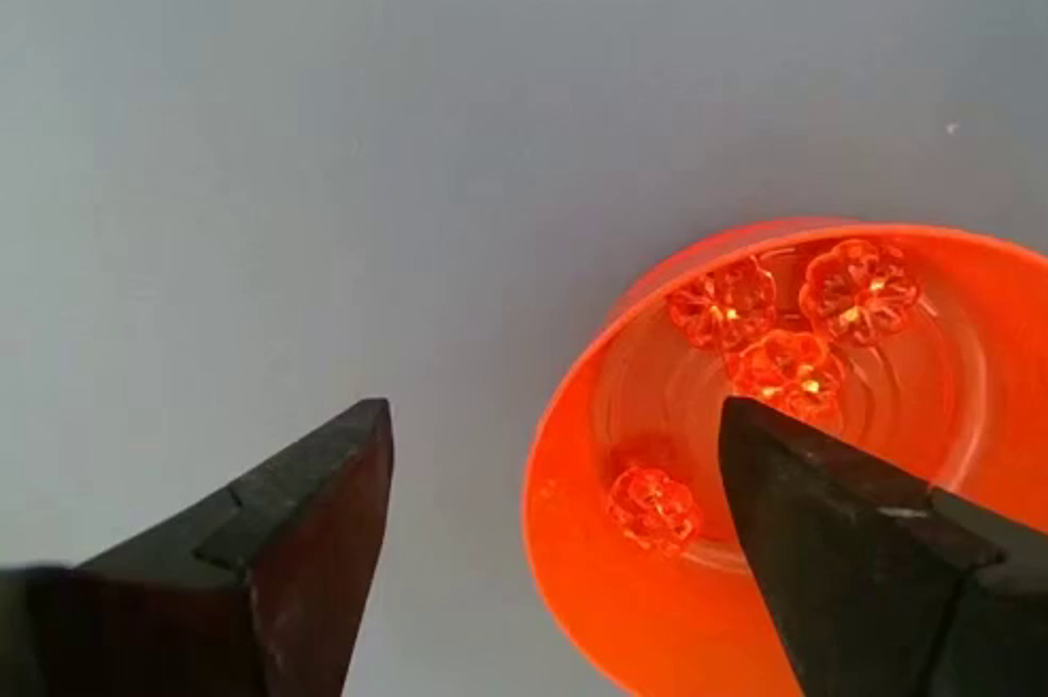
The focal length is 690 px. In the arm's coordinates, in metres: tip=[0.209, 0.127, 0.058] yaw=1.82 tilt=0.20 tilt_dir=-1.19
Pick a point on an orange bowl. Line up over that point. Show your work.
Orange bowl: pixel (1015, 400)
Going straight down, the gripper lands at: (593, 288)
Offset right in the picture ~ 0.093 m
Offset up in the picture ~ -0.015 m
Picture right, in the arm's axes = (cos(yaw), sin(yaw)) = (cos(1.82), sin(1.82)) = (-0.247, 0.969)
Picture up, in the arm's axes = (-sin(yaw), cos(yaw)) = (-0.969, -0.247)
Move = offset right * picture right + offset up * picture up = 0.093 * (-0.247, 0.969) + (-0.015) * (-0.969, -0.247) = (-0.008, 0.094) m
Target = tip + move = (0.209, 0.127) + (-0.008, 0.094) = (0.201, 0.221) m
Length of the move = sqrt((-0.008)**2 + 0.094**2) = 0.094 m
Lined up before the move (within 0.02 m)? 0.094 >= 0.02, so no
